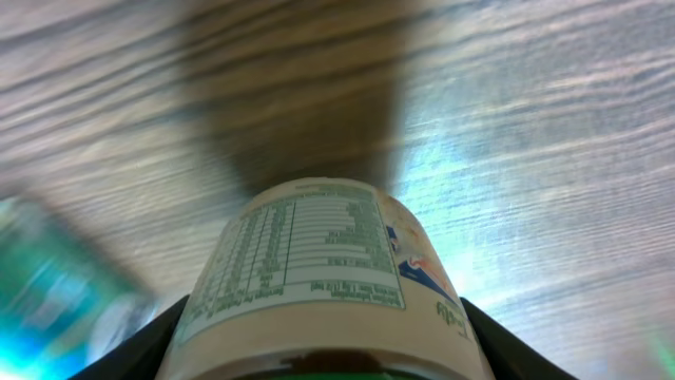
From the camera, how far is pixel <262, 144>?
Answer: 0.113 m.
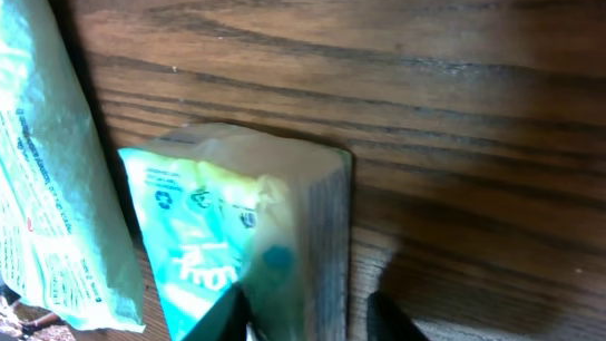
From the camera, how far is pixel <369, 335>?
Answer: 0.092 m.
